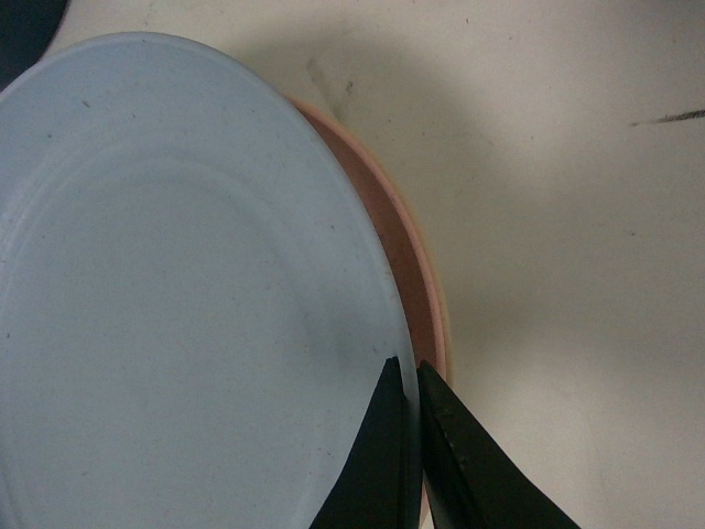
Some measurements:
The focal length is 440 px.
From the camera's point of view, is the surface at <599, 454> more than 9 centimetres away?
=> yes
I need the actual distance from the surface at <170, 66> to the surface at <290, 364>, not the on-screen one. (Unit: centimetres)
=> 9.1
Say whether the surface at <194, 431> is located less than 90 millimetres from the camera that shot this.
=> no
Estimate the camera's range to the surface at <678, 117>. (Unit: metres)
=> 0.138
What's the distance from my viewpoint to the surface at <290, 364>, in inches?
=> 4.8
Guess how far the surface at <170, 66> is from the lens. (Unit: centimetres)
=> 12.4
